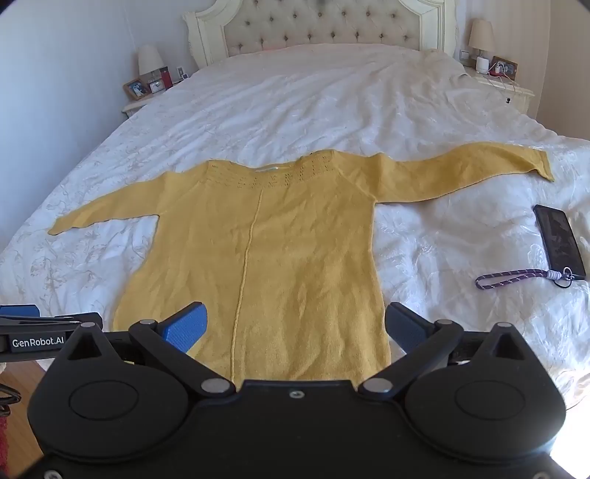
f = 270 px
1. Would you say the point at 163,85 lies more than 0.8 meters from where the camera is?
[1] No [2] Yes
2
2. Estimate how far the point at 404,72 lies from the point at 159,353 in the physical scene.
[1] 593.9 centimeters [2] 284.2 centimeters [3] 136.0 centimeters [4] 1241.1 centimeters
3
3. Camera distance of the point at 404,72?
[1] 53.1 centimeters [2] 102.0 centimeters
2
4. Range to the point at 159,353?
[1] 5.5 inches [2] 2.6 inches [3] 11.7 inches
2
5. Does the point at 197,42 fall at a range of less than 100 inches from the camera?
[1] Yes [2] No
1
